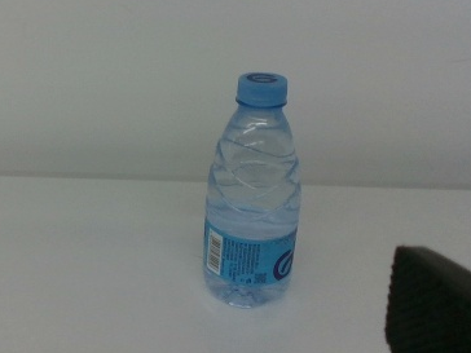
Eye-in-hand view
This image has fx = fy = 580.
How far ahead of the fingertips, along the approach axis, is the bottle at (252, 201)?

24 centimeters

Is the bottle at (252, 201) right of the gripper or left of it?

right

